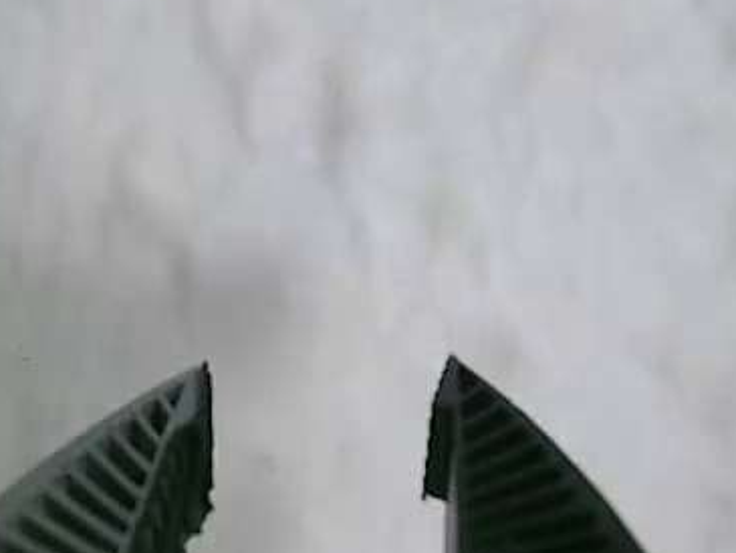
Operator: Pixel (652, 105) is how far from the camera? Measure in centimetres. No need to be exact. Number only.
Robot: 15
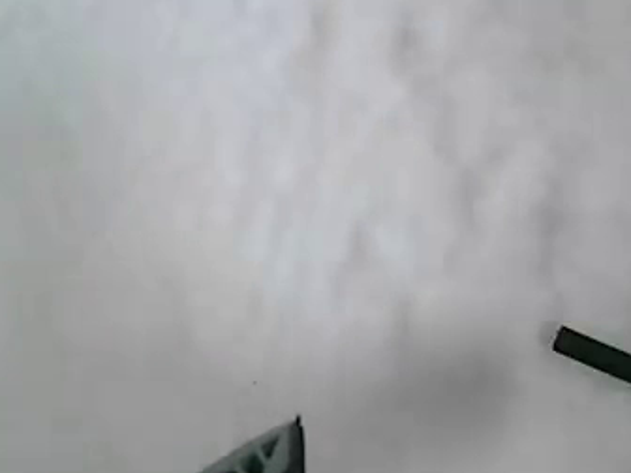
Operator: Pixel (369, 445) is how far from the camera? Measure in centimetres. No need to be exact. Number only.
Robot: 16
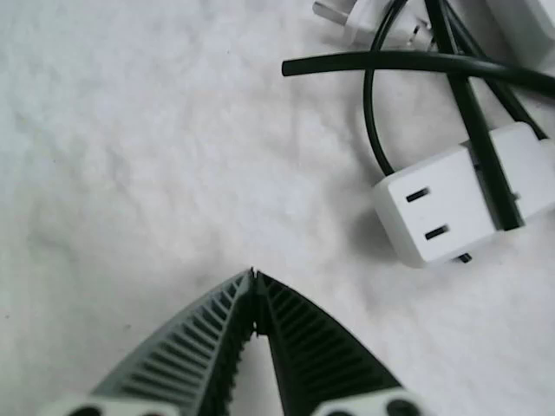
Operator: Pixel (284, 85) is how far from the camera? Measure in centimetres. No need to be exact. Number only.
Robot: 14
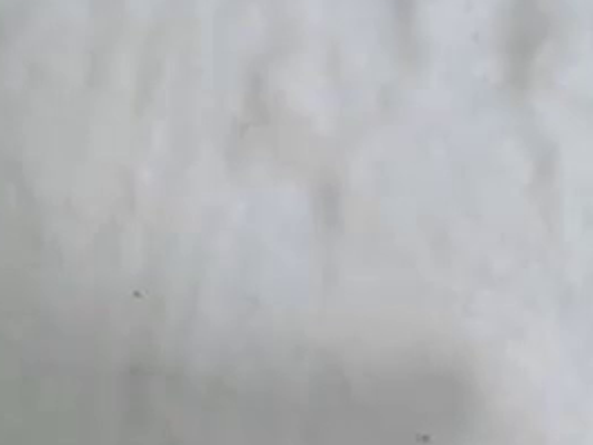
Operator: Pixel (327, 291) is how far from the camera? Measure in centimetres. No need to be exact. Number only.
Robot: 14
